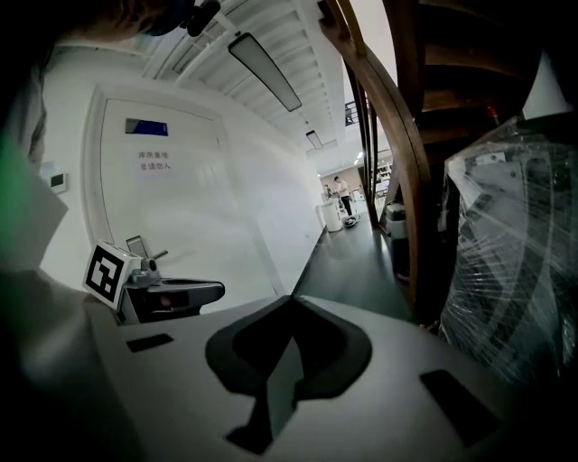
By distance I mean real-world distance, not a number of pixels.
| Distance (the point at [356, 266], the point at [282, 203]) | 1.3 m |
| farther target (the point at [358, 138], the point at [318, 261]) | The point at [358, 138] |
| estimated depth of the point at [376, 230] | 2.5 m |
| distance from camera to the point at [312, 150] | 4.0 m |
| camera range to the point at [356, 266] | 1.6 m |
| the point at [341, 146] range from camera | 4.0 m |
| distance camera to the point at [282, 203] | 1.8 m |
